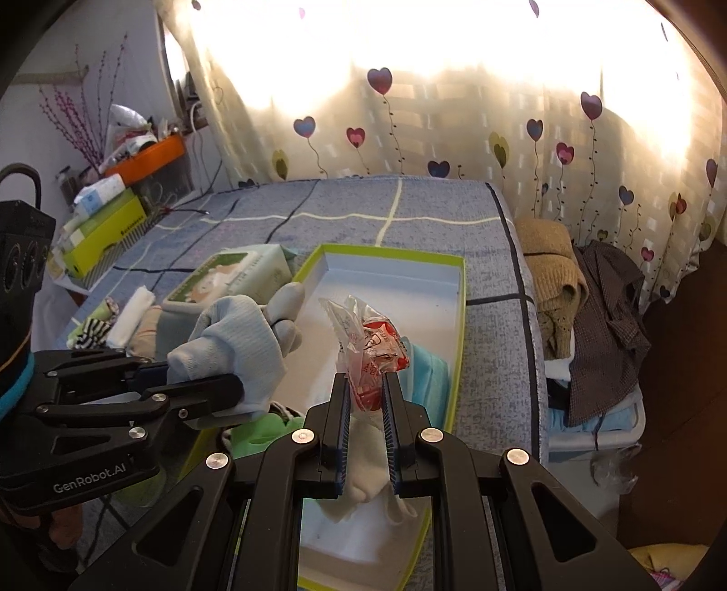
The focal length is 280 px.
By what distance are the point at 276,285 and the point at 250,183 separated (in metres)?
0.47

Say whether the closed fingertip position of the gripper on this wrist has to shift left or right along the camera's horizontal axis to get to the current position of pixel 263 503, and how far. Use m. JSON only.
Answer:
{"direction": "left", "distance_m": 0.024}

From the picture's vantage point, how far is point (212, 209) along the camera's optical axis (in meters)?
0.53

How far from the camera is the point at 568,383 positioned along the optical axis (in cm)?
42.0

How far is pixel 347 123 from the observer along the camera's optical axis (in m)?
0.50

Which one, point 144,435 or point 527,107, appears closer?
point 144,435

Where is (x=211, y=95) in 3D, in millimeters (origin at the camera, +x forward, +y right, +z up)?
(420, -338, 479)

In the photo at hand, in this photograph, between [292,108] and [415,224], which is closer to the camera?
[415,224]

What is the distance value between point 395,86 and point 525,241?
15.49 inches

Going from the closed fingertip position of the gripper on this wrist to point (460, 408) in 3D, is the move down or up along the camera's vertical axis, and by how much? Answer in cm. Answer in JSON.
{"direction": "down", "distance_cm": 3.4}

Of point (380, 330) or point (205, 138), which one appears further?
point (205, 138)

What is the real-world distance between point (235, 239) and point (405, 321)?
313 mm

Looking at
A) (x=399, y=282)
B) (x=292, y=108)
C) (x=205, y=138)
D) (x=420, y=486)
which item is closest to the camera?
(x=420, y=486)

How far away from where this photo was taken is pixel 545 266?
1.226 ft

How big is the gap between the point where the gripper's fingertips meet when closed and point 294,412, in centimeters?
8.9

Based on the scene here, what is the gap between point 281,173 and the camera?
56.6 cm

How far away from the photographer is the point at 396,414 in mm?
89

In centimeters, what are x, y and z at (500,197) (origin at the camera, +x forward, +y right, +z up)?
(38.9, 22.5, 18.2)

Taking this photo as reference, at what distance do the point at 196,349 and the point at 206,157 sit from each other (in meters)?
0.83

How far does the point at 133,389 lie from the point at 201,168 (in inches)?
33.73

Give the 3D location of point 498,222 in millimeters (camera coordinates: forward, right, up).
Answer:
(324, 178, 113)

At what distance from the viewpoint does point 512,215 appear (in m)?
0.52

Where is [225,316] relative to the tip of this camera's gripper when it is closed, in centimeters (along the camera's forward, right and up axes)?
(0.2, -7.1, 3.3)

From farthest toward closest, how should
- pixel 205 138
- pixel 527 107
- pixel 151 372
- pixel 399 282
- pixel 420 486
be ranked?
pixel 205 138, pixel 527 107, pixel 399 282, pixel 151 372, pixel 420 486

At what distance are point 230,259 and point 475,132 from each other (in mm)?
511

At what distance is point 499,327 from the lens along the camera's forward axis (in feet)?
0.72

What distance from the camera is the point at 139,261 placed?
0.43m
